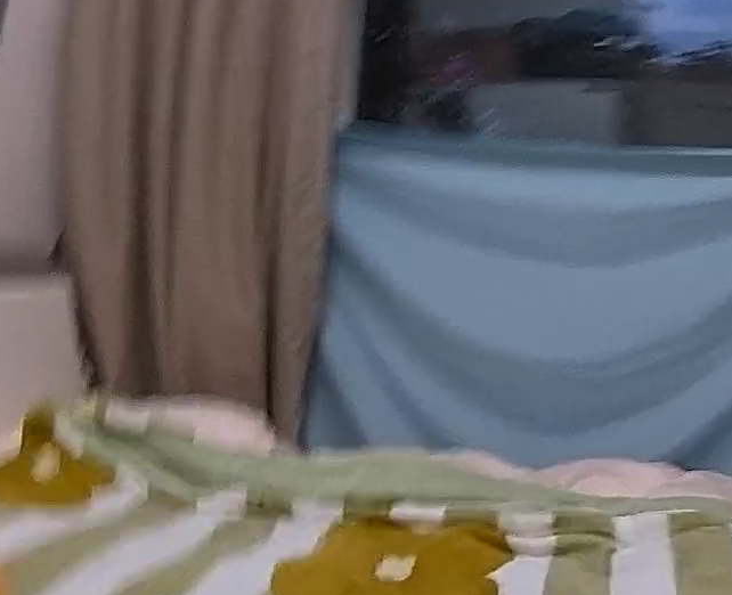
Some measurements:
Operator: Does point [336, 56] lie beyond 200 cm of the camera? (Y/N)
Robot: N
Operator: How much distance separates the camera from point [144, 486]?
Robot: 89 cm
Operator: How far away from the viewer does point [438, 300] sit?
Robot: 126 cm
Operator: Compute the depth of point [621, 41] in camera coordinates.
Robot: 120 cm
